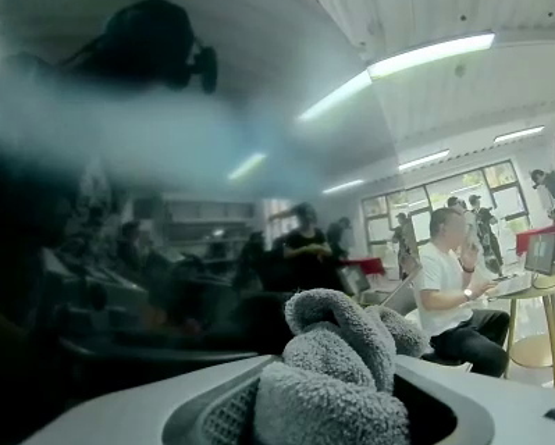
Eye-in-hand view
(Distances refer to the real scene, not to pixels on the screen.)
The estimated distance from point (443,74) to point (445,295) is 2.9 metres.
The estimated distance from point (324,340) to point (401,66) is 2.2 metres.
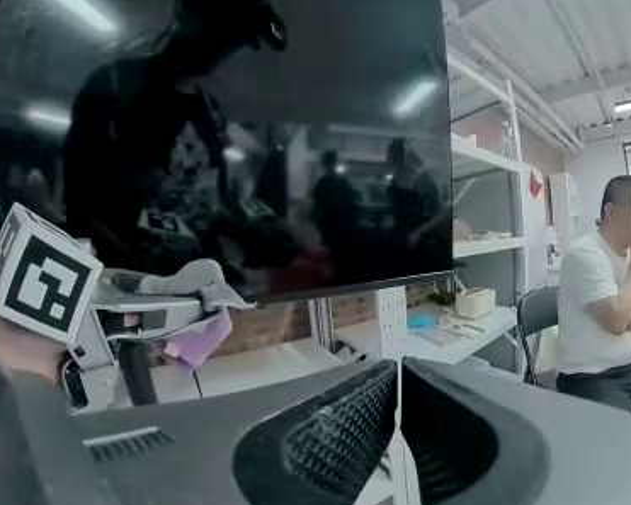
The estimated distance from the screen at (242,82) to the white shelf at (437,334) is 1.2 metres.
The estimated distance from point (453,7) to point (254,174) is 2.1 metres.
